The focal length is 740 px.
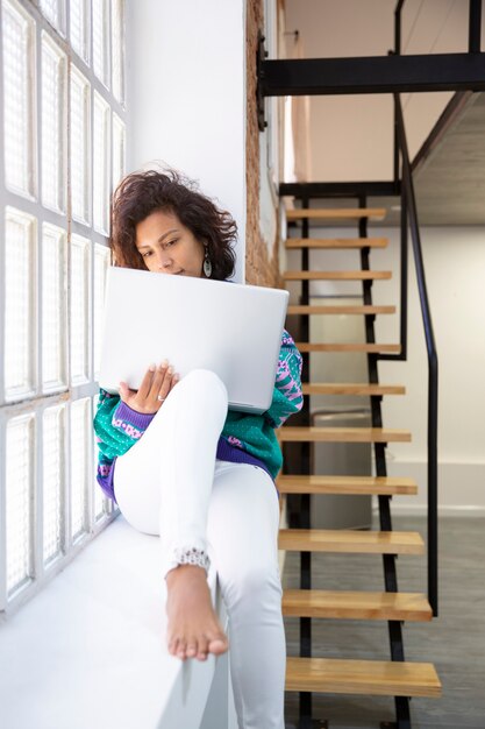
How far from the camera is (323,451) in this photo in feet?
17.3

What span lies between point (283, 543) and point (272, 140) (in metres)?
2.03

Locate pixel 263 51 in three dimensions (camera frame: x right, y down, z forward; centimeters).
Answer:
(7, -104, 246)

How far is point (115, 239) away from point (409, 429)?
15.0ft

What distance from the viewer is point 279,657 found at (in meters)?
1.31

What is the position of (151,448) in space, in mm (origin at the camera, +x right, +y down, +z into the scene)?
(-165, 153, 1338)

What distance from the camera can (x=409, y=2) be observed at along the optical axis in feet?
19.7

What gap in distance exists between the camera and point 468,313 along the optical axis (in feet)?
19.2

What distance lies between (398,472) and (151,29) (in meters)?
4.46

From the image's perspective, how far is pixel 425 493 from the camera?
5.72 metres

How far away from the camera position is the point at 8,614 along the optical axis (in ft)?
3.68

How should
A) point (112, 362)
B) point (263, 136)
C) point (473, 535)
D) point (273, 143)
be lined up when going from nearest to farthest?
1. point (112, 362)
2. point (263, 136)
3. point (273, 143)
4. point (473, 535)

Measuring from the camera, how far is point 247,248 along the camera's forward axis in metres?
2.10

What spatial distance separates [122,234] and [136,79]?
1.63ft

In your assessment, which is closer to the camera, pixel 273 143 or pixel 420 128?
pixel 273 143

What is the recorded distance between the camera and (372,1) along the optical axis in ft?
19.8

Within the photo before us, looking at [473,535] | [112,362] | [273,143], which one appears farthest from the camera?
[473,535]

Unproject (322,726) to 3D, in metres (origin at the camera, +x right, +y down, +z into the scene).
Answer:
(0.29, 1.29, 2.63)

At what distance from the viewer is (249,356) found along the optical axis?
144cm

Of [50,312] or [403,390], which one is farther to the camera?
[403,390]

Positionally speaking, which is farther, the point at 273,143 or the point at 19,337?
the point at 273,143

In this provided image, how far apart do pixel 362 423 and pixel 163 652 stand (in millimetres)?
4518

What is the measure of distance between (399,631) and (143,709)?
213cm
